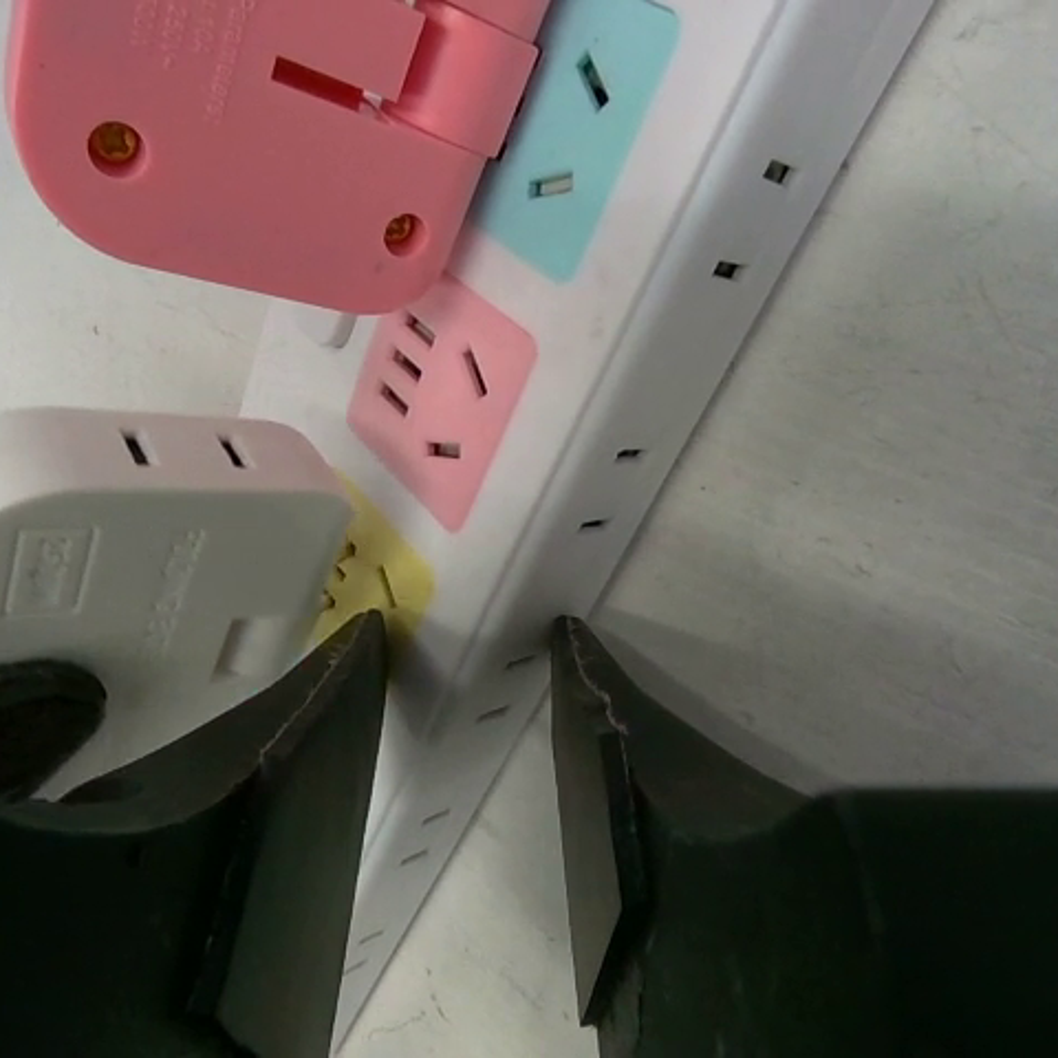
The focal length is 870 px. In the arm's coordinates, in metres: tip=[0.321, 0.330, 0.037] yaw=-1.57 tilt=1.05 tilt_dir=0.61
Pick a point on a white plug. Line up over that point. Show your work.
White plug: pixel (155, 552)
Where the gripper would land: (468, 638)
Error right in the picture ≈ -0.001 m
Error up in the picture ≈ 0.019 m
Picture right, in the arm's axes = (cos(yaw), sin(yaw)) = (cos(-1.57), sin(-1.57)) = (0.001, -1.000)
Picture up, in the arm's axes = (-sin(yaw), cos(yaw)) = (1.000, 0.001)
Move = error right × picture right + error up × picture up = -0.001 × (0.001, -1.000) + 0.019 × (1.000, 0.001) = (0.019, 0.001) m
New position = tip + move = (0.321, 0.330) + (0.019, 0.001) = (0.340, 0.331) m
Length of the move = √(0.019² + 0.001²) = 0.019 m
Lined up before the move (within 0.02 m)? 0.019 < 0.02, so yes
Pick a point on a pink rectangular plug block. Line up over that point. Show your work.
Pink rectangular plug block: pixel (448, 364)
Where the gripper would land: (468, 638)
Error right in the picture ≈ 0.006 m (as if seen from straight overhead; perspective puts the point's pixel left of the landing spot)
Error up in the picture ≈ 0.046 m
Picture right, in the arm's axes = (cos(yaw), sin(yaw)) = (cos(-1.57), sin(-1.57)) = (0.001, -1.000)
Picture up, in the arm's axes = (-sin(yaw), cos(yaw)) = (1.000, 0.001)
Move = error right × picture right + error up × picture up = 0.006 × (0.001, -1.000) + 0.046 × (1.000, 0.001) = (0.046, -0.006) m
New position = tip + move = (0.321, 0.330) + (0.046, -0.006) = (0.367, 0.324) m
Length of the move = √(0.046² + (-0.006)²) = 0.046 m
Lined up before the move (within 0.02 m)? 0.046 ≥ 0.02, so no
